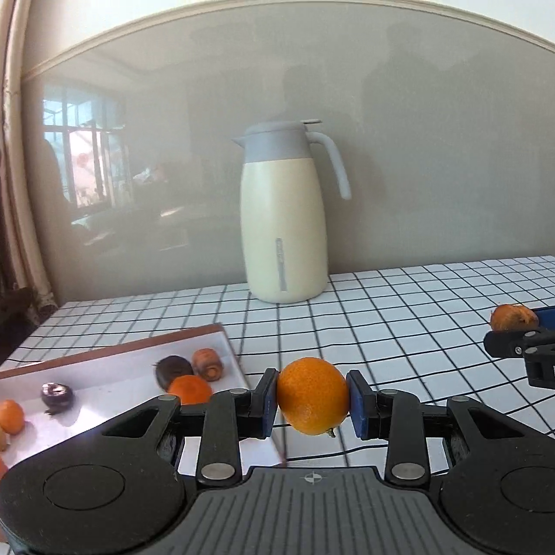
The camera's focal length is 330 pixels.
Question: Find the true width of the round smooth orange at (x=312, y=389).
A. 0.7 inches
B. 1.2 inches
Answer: B

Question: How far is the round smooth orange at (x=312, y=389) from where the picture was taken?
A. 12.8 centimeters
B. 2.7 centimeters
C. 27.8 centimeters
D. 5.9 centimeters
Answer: A

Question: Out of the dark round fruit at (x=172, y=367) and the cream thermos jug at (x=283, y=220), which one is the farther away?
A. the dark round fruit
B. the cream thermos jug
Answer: B

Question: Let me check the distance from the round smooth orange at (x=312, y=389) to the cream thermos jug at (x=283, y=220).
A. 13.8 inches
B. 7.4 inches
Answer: A

